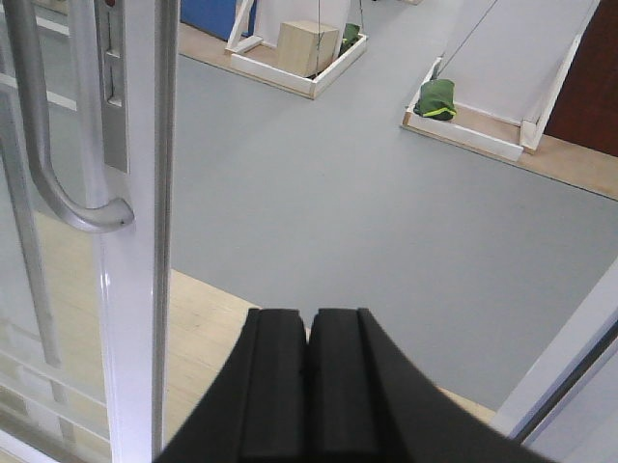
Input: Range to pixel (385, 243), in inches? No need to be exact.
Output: about 70 inches
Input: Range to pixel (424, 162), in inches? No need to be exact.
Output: about 93 inches
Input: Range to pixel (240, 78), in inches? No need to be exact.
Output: about 109 inches
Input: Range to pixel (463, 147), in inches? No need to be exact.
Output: about 102 inches
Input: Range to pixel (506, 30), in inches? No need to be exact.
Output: about 109 inches
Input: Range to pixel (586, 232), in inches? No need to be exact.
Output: about 84 inches
